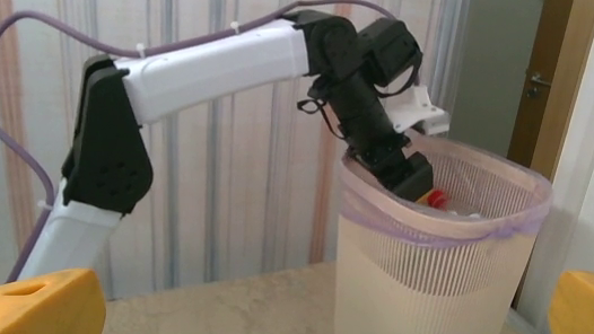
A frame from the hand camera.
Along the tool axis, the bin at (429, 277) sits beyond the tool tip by 0.31 m.
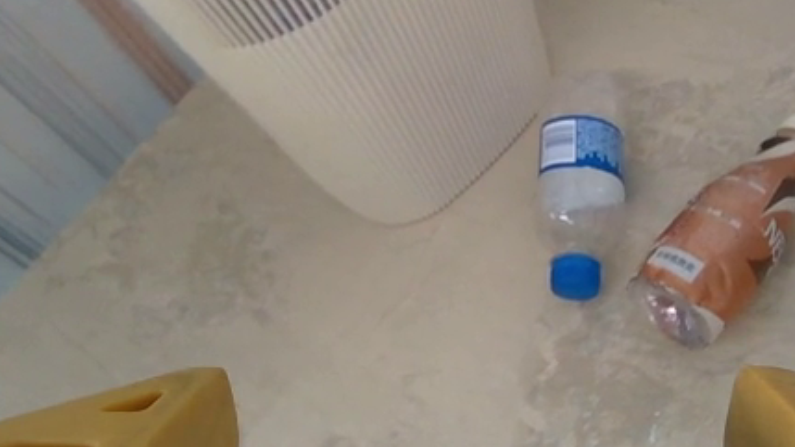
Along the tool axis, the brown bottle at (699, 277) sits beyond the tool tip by 0.23 m.
